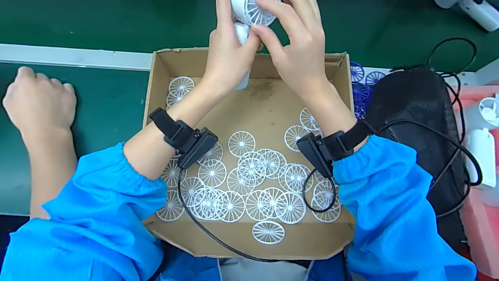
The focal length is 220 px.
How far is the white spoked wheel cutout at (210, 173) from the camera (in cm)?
39.7
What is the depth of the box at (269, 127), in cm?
38.4
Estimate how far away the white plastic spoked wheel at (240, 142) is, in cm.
41.5
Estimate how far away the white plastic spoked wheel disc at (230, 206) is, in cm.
37.9
